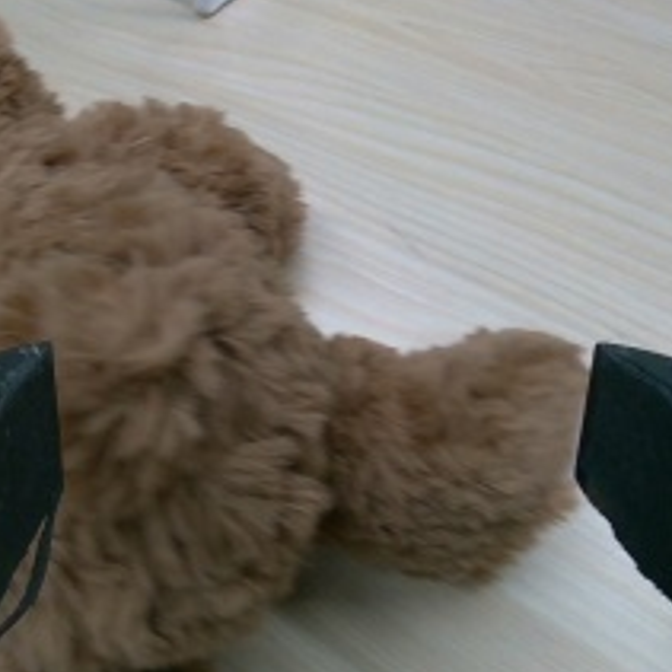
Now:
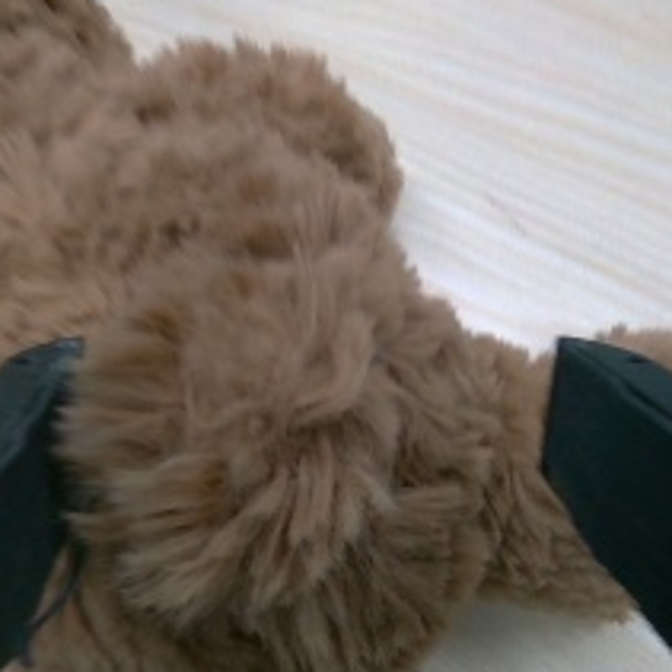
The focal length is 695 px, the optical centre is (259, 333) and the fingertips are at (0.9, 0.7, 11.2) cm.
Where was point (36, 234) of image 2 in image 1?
out of view
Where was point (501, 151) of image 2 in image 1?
[401, 186]
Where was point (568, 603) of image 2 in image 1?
[432, 559]
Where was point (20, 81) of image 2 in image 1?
out of view
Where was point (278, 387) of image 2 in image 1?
[110, 347]
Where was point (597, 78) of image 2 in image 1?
[486, 120]
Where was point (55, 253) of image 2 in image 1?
out of view
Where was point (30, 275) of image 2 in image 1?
out of view
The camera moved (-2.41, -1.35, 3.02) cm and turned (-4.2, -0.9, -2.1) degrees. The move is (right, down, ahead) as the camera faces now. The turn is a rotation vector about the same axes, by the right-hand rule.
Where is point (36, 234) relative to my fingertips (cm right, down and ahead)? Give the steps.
Match in image 1: out of view, so can't triangulate
Depth ≈ 13.1 cm
Right of the camera = (x - centre x) · depth / focal length = (36 - 259) · 13.1 / 695 = -4.2 cm
Down from the camera = (y - centre y) · depth / focal length = (234 - 333) · 13.1 / 695 = -1.9 cm
Offset = (right, down, depth) - fingertips = (-4.2, -1.9, 13.1) - (0.9, 0.7, 11.2) = (-5.1, -2.6, 1.9) cm
If I closed now, would that point be between the fingertips? no
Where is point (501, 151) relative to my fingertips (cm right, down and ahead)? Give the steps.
Match in image 1: (401, 186)
Lens distortion: small
Without the rotation = (401, 186) rotated by (4.2, 0.9, 2.1) degrees = (421, 137)
Disparity in x = 421 - 501 = -80 px
Pixels from centre = 421 - 259 = 162 px
Depth = (focal length · move right - pixels from centre · move ahead) / disparity = (695 · (-2.41) - 162 · 3.02) / (-80) = (-1674.95 - 489.24) / (-80) = -2164.19 / (-80) = 27.1 cm
Right of the camera = (x - centre x) · depth / focal length = (501 - 259) · 27.1 / 695 = 9.4 cm
Down from the camera = (y - centre y) · depth / focal length = (151 - 333) · 27.1 / 695 = -7.1 cm
Offset = (right, down, depth) - fingertips = (9.4, -7.1, 27.1) - (0.9, 0.7, 11.2) = (8.5, -7.8, 15.9) cm
If I closed now, would that point be between the fingertips? no
